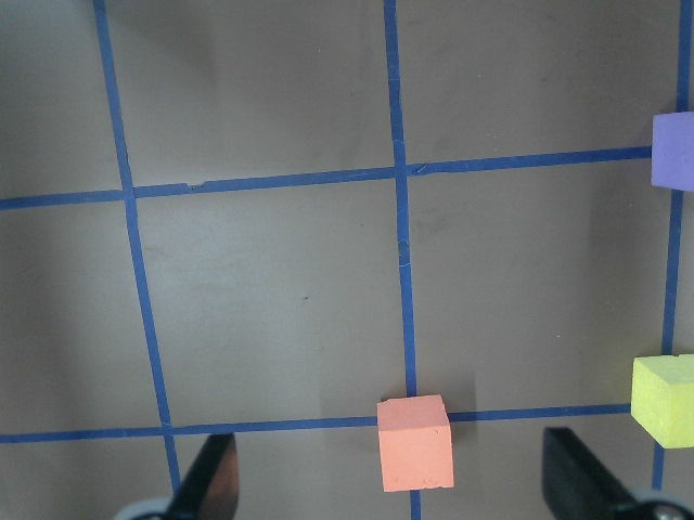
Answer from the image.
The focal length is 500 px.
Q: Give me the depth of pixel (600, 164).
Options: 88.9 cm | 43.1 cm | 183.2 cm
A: 43.1 cm
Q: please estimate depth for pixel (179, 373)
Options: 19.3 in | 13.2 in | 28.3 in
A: 19.3 in
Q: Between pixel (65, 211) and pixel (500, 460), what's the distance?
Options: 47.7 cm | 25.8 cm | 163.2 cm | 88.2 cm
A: 47.7 cm
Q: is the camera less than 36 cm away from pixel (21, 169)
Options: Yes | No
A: No
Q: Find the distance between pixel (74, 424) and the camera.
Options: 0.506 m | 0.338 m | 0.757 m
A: 0.506 m
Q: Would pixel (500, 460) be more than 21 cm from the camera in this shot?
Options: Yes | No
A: Yes
